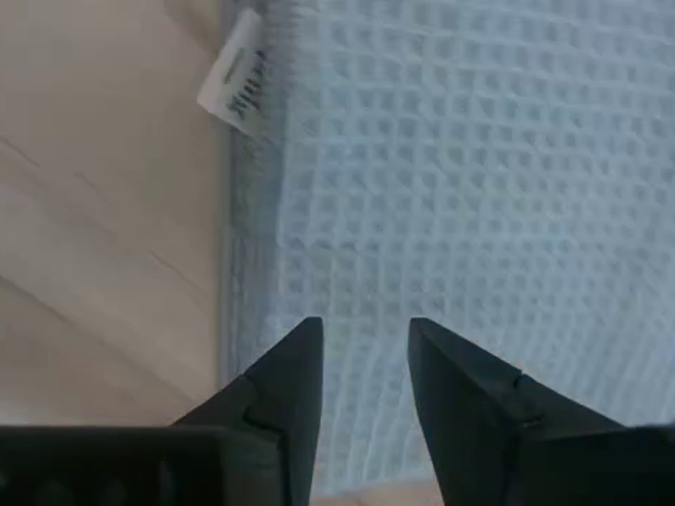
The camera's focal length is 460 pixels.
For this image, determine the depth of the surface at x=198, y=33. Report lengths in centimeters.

10.4 centimeters.

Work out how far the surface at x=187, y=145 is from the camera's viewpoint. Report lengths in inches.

4.4 inches.

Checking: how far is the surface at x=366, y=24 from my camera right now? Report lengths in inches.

4.2 inches.

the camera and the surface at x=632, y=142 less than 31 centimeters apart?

Yes.

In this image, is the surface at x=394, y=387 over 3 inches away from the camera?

Yes.

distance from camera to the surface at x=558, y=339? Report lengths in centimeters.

16.7 centimeters.

